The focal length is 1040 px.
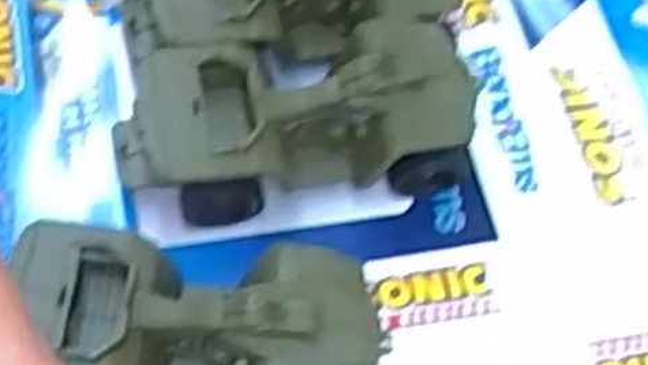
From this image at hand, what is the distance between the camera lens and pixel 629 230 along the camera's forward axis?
0.591 metres

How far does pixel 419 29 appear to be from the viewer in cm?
56.2

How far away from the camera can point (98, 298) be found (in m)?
0.497

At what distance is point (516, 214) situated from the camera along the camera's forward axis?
58.9cm

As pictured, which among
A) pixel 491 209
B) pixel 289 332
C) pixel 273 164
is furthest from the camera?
pixel 491 209

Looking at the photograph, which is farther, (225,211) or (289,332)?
(225,211)

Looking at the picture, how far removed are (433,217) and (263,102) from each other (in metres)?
0.123

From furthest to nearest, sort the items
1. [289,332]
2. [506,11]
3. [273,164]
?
[506,11], [273,164], [289,332]

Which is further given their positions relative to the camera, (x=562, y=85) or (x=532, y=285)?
(x=562, y=85)

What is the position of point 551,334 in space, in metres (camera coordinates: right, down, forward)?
(0.119, 0.080, 0.559)

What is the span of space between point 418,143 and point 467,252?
7.7 cm

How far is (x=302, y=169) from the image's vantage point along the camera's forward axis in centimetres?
56.7

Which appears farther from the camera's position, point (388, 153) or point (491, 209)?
point (491, 209)

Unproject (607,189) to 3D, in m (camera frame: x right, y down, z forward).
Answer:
(0.158, 0.004, 0.600)

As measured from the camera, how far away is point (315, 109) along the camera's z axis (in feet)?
1.759

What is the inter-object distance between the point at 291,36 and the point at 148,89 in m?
0.108

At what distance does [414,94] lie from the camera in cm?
53.6

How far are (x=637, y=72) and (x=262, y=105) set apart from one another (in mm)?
249

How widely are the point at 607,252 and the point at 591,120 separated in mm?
83

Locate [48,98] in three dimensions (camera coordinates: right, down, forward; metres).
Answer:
(-0.160, -0.049, 0.593)

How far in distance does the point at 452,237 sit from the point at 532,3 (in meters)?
0.172

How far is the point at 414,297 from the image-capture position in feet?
1.838

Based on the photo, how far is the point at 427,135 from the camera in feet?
1.742
